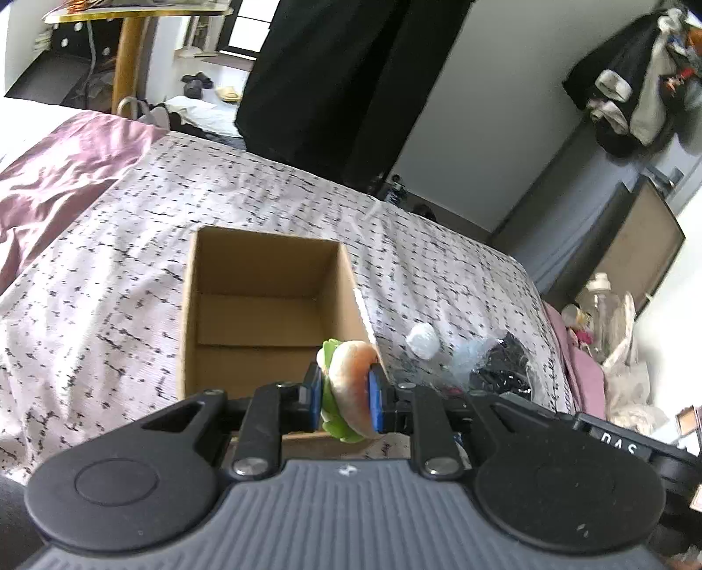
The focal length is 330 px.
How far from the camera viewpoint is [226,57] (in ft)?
7.628

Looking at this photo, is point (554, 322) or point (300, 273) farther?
point (554, 322)

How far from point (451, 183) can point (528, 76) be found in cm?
68.7

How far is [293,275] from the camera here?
0.350m

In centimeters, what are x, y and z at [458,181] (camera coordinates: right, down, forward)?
(55.8, -56.2, 150.8)

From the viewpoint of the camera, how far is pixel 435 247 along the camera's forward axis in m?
0.584

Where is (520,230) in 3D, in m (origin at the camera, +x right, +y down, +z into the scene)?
(0.870, -0.316, 1.460)

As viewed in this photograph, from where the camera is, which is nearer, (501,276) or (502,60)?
(501,276)

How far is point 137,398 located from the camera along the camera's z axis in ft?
0.785

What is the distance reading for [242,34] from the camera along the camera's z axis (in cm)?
223.7

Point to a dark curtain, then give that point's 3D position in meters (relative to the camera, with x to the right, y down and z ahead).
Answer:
(342, 79), at (-0.010, -0.490, 0.634)

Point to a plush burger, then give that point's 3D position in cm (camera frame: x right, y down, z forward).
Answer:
[349, 386], at (0.1, 3.8, 13.2)

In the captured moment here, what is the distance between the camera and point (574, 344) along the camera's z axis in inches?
25.41

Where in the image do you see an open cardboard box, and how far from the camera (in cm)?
[263,263], 32.7 cm

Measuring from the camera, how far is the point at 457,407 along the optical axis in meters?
0.090

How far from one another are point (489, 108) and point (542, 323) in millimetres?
1120

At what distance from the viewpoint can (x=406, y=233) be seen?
580mm

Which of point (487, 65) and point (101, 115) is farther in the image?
point (487, 65)

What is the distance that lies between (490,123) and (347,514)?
62.91 inches

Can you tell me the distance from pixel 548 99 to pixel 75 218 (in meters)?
1.687

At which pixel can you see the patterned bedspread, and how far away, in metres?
(110,285), 0.291 metres

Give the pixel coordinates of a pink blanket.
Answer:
(57, 176)
